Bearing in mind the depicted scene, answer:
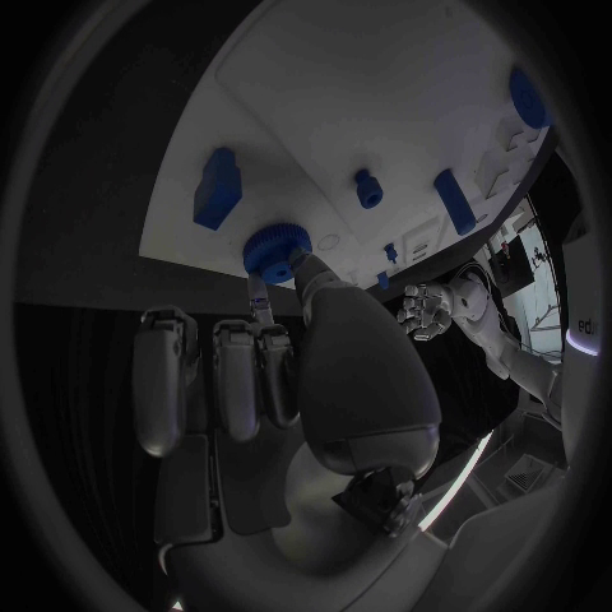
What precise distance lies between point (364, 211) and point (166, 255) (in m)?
0.16

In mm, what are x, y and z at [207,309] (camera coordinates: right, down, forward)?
(-137, 4, 229)

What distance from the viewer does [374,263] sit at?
259 millimetres

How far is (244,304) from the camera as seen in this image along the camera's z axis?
0.836 ft

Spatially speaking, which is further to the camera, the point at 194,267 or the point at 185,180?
the point at 194,267

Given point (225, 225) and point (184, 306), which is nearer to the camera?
point (225, 225)

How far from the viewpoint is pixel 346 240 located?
0.17 metres

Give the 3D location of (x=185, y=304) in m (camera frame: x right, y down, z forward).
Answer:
(-0.151, -0.002, 0.195)

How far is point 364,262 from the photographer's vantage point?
24.2 centimetres

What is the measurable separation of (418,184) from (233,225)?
0.452ft

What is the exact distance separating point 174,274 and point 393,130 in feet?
0.63

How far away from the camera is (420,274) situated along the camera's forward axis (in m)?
0.44

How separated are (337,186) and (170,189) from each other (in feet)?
0.31

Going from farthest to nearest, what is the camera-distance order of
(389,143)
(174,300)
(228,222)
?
(174,300), (228,222), (389,143)

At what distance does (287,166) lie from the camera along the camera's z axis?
0.09 m

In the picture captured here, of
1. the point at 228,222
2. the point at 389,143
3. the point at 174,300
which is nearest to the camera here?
the point at 389,143

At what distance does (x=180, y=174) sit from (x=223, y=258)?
3.12 inches

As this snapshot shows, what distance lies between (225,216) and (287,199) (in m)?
0.05

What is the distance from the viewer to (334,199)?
100 millimetres

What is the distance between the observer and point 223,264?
15.0 cm

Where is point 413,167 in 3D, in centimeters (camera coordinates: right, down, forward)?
(7.2, -7.1, 8.3)

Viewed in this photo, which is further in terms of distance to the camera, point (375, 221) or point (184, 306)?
point (184, 306)

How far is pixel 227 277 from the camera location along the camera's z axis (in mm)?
178
